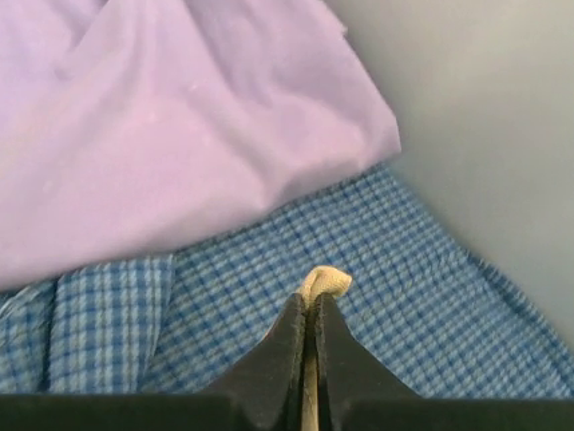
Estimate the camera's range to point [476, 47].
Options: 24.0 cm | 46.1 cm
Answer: 24.0 cm
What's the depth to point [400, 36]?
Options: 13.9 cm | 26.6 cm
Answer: 26.6 cm
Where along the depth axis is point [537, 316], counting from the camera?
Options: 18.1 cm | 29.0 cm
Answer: 29.0 cm
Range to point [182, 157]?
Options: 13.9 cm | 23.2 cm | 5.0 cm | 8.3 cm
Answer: 23.2 cm
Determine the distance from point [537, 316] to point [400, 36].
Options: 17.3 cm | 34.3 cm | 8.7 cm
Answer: 17.3 cm
